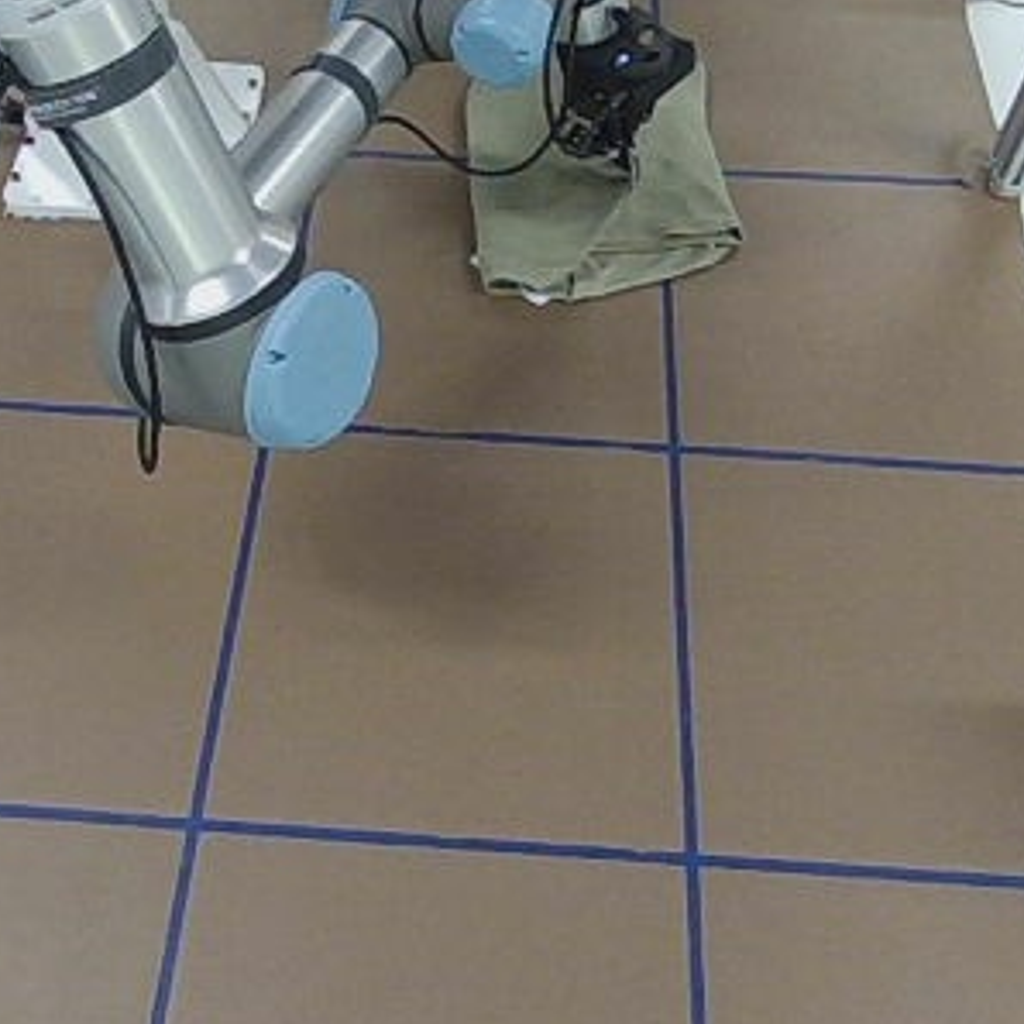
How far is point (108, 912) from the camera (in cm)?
98.0
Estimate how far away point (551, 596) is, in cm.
114.3
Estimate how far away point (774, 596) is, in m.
1.143
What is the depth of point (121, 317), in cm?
87.0
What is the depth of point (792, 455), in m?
1.232
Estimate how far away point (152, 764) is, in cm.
105.2
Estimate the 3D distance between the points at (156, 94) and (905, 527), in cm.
80.8
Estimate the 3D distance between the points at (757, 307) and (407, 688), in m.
0.573
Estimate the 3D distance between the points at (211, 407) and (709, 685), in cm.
51.6
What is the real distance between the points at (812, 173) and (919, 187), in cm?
12.0
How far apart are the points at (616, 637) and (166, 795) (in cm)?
40.5
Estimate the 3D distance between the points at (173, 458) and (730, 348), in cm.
57.4
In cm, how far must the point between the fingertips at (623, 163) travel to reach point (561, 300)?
15.4
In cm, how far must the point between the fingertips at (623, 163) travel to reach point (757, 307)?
21.0
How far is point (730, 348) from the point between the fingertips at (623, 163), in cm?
22.0
